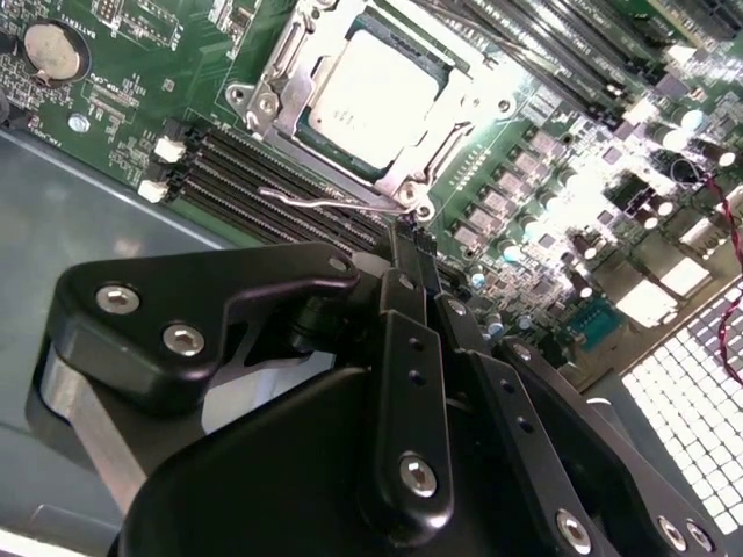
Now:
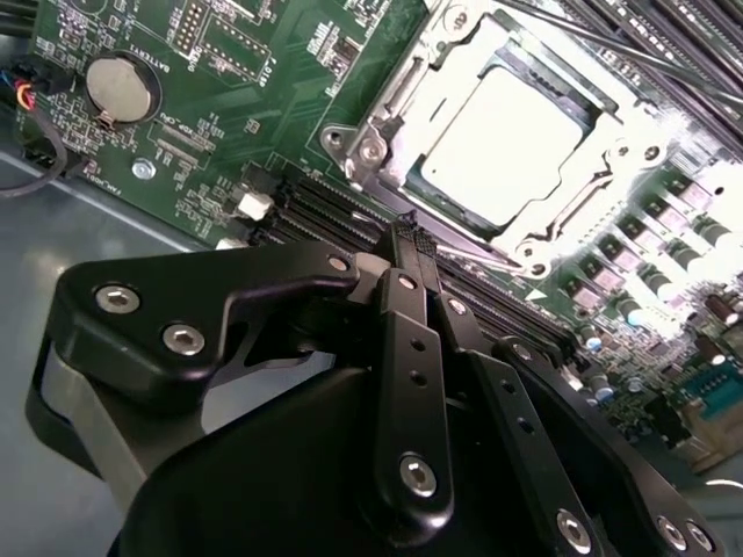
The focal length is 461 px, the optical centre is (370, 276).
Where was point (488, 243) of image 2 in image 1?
[373, 185]
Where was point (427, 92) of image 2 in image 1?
[306, 52]
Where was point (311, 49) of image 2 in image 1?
[211, 18]
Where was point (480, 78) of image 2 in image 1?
[347, 39]
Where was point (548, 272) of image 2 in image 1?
[433, 214]
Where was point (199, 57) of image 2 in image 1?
[119, 25]
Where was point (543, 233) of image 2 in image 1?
[422, 177]
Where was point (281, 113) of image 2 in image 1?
[192, 73]
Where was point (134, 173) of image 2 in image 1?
[70, 127]
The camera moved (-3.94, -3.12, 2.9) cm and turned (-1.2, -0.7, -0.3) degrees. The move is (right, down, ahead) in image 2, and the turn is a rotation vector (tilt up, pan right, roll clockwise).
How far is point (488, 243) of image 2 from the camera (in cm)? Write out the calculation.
Match in image 1: (373, 185)
Lens distortion: small
Corrected for the turn = (373, 185) rotated by (1.2, 0.7, 0.3) degrees = (379, 175)
Shift in x = 379 - 488 = -109 px
Pixels from centre = 379 - 370 = 9 px
Depth = (focal length × move right - pixels from centre × move ahead) / shift = (461 × (-3.94) - 9 × 2.9) / (-109) = (-1816.34 - 26.1) / (-109) = -1842.44 / (-109) = 16.9 cm
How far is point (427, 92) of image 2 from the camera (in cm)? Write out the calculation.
Match in image 1: (306, 52)
Lens distortion: small
Corrected for the turn = (306, 52) rotated by (1.2, 0.7, 0.3) degrees = (312, 40)
Shift in x = 312 - 427 = -115 px
Pixels from centre = 312 - 370 = -58 px
Depth = (focal length × move right - pixels from centre × move ahead) / shift = (461 × (-3.94) - (-58) × 2.9) / (-115) = (-1816.34 - (-168.2)) / (-115) = -1648.14 / (-115) = 14.3 cm
